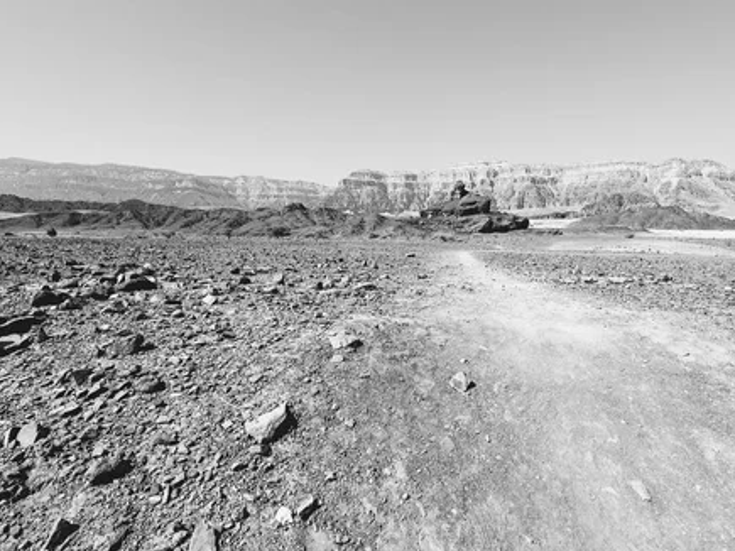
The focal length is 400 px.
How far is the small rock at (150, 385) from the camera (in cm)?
500.8
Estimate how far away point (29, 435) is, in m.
4.03
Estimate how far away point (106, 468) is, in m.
3.71
